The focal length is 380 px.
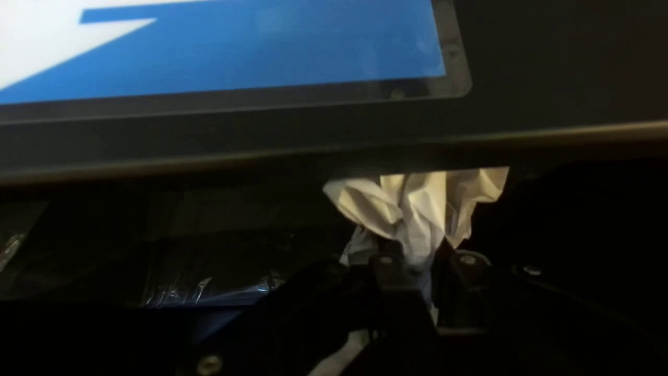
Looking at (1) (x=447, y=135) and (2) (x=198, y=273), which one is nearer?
(1) (x=447, y=135)

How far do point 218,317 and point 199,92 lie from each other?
428 millimetres

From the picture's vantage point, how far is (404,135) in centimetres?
10.9

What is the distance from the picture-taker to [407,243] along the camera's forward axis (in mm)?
139

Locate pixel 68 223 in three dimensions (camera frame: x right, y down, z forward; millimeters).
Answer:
(-240, 30, 343)

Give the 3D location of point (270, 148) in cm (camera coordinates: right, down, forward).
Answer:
(-1.9, -1.2, 11.0)

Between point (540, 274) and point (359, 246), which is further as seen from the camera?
point (359, 246)

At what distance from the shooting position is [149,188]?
11.9 centimetres

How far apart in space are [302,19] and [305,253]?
405 millimetres

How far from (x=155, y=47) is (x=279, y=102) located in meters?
0.048

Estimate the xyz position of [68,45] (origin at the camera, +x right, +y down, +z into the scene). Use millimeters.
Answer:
(-89, -48, 127)

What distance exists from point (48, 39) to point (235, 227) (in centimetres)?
40.4

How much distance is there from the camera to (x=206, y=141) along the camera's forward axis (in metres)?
0.111

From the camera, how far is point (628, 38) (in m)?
0.117

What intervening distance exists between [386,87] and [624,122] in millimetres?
67

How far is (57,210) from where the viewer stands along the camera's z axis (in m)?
0.328

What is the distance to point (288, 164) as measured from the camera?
11.3cm

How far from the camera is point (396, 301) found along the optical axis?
97mm

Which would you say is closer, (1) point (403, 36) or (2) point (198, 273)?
(1) point (403, 36)

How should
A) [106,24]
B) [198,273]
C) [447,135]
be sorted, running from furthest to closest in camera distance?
[198,273] → [106,24] → [447,135]

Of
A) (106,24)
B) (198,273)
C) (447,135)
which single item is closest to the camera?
(447,135)

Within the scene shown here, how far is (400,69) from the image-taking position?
0.117 m
